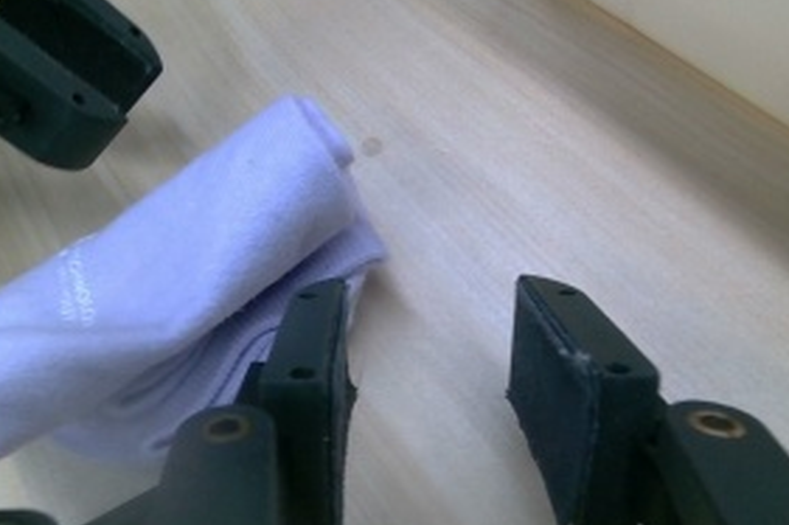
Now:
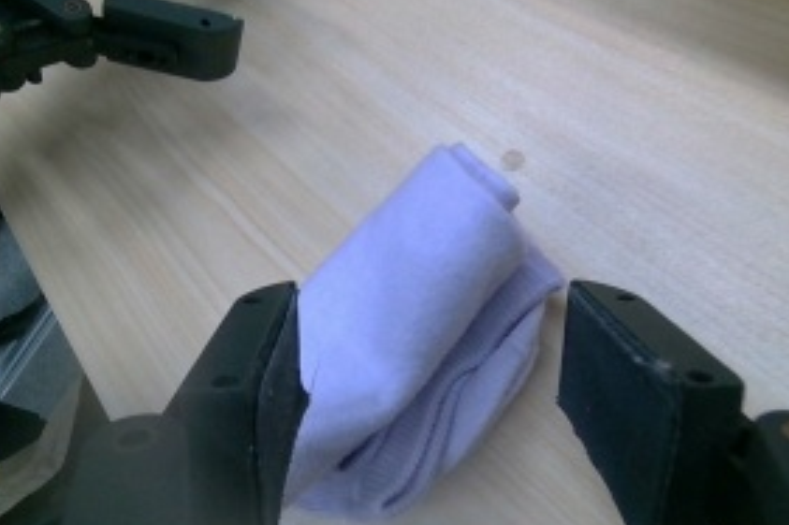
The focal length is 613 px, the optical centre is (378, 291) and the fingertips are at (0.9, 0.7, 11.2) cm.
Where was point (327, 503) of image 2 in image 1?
[92, 440]
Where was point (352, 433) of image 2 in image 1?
[129, 357]
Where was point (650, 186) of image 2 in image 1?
[488, 192]
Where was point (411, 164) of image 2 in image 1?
[260, 109]
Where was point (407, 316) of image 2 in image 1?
[214, 246]
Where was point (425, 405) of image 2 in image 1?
[224, 354]
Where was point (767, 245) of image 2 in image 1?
[576, 260]
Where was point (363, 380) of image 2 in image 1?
[159, 307]
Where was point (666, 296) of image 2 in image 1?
[481, 292]
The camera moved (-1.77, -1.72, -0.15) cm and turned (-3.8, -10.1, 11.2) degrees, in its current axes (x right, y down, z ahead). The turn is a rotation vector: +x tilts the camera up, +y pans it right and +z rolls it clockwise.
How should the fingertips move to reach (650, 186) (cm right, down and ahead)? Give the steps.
Same point in image 1: (488, 192)
Lens distortion: small
Without the rotation = (488, 192) rotated by (3.8, 10.1, -11.2) degrees = (579, 113)
Shift in y = 113 - 186 = -73 px
Pixels from centre = 113 - 291 = -178 px
Depth = (focal length * move down - pixels from centre * move ahead) / shift = (613 * (-1.72) - (-178) * (-0.15)) / (-73) = (-1054.36 - 26.7) / (-73) = -1081.06 / (-73) = 14.8 cm
Right of the camera = (x - centre x) * depth / focal length = (650 - 378) * 14.8 / 613 = 6.6 cm
Down from the camera = (y - centre y) * depth / focal length = (186 - 291) * 14.8 / 613 = -2.5 cm
Offset = (right, down, depth) - fingertips = (6.6, -2.5, 14.8) - (0.9, 0.7, 11.2) = (5.7, -3.2, 3.6) cm
If I closed now, would that point be between the fingertips? no
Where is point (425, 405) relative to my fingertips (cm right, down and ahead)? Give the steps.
Same point in image 1: (224, 354)
Lens distortion: small
Without the rotation = (224, 354) rotated by (3.8, 10.1, -11.2) degrees = (346, 330)
Shift in x = 346 - 425 = -79 px
Pixels from centre = 346 - 378 = -32 px
Depth = (focal length * move right - pixels from centre * move ahead) / shift = (613 * (-1.77) - (-32) * (-0.15)) / (-79) = (-1085.01 - 4.8) / (-79) = -1089.81 / (-79) = 13.8 cm
Right of the camera = (x - centre x) * depth / focal length = (425 - 378) * 13.8 / 613 = 1.1 cm
Down from the camera = (y - centre y) * depth / focal length = (405 - 291) * 13.8 / 613 = 2.6 cm
Offset = (right, down, depth) - fingertips = (1.1, 2.6, 13.8) - (0.9, 0.7, 11.2) = (0.2, 1.9, 2.6) cm
If I closed now, would that point be between the fingertips? no
